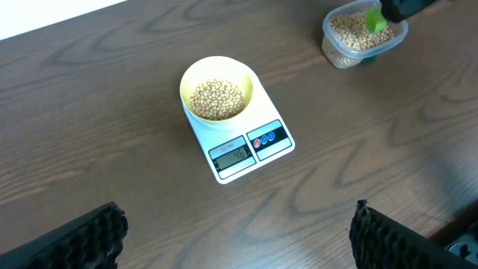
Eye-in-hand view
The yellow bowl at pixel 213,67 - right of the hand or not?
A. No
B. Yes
A.
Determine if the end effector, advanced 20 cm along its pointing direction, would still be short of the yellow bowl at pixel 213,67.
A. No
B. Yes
B.
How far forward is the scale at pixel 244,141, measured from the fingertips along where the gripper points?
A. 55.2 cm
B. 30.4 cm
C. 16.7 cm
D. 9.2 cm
B.
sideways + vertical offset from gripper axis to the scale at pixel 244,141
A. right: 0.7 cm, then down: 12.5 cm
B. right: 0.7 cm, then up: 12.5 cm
A.
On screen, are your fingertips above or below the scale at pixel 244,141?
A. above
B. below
B.
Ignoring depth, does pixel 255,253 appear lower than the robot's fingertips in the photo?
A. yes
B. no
A.
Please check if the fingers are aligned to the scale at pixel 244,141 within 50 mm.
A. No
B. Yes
A.
